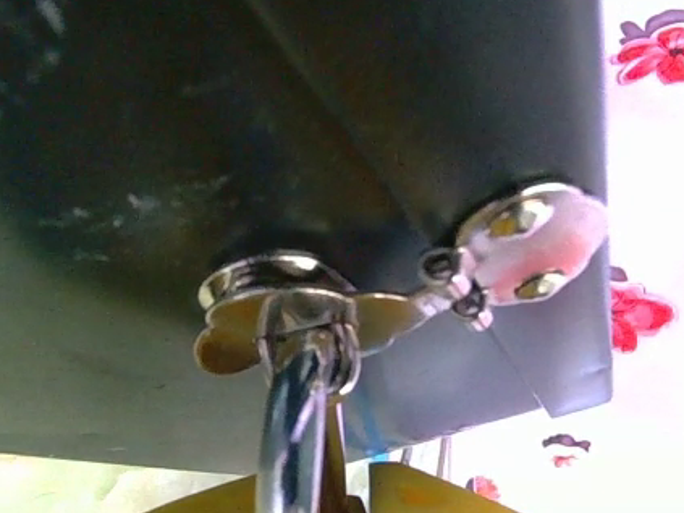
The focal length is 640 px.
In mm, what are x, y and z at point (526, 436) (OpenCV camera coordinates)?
(178, 174, 618)

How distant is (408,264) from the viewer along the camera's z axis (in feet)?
0.23

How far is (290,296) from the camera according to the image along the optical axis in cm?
6.4

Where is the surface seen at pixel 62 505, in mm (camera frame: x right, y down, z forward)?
(-74, 66, 164)

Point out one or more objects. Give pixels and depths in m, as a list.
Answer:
- hasp (290,314): 0.065 m

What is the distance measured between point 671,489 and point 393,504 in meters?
0.59

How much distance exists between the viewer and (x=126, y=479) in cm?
18.8

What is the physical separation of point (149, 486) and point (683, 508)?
529 millimetres

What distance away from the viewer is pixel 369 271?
0.07 meters

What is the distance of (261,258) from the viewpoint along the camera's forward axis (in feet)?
0.21

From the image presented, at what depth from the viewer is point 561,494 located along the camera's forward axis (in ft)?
1.95

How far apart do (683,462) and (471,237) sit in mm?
607

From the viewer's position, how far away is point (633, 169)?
0.64 metres

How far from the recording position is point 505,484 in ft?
2.01
